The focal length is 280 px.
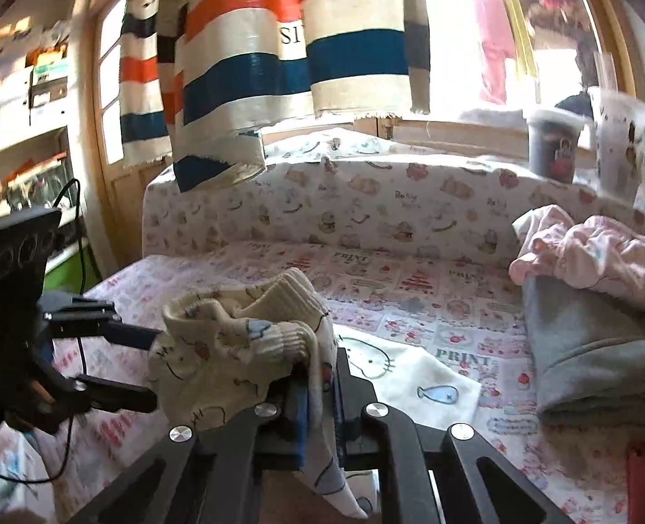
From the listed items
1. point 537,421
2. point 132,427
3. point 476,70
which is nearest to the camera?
point 537,421

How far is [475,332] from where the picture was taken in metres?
0.25

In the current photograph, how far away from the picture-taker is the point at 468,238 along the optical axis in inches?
14.27

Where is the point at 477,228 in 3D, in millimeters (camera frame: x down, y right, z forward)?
(-52, 220, 350)

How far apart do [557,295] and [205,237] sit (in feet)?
2.08

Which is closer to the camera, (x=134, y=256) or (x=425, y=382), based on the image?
(x=425, y=382)

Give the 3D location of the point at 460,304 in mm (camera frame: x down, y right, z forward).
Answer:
(47, 160, 292)

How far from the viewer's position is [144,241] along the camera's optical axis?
26.46 inches

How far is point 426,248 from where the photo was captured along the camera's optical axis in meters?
0.40

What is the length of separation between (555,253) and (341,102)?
0.950ft

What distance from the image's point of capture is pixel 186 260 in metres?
0.50

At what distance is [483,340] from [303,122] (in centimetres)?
50.6

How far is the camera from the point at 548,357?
0.511ft

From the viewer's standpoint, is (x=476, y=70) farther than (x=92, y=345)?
Yes

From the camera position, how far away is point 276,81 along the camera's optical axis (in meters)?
0.33

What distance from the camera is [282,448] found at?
6.3 cm

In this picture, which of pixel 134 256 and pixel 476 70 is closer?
pixel 476 70

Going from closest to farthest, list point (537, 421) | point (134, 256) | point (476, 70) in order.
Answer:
1. point (537, 421)
2. point (476, 70)
3. point (134, 256)

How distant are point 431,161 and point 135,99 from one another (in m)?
0.59

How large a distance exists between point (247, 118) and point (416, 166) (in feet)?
0.76

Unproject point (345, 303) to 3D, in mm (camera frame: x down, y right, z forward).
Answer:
(47, 27, 315)

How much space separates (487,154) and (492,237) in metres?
0.16

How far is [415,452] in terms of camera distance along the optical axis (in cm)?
5.5
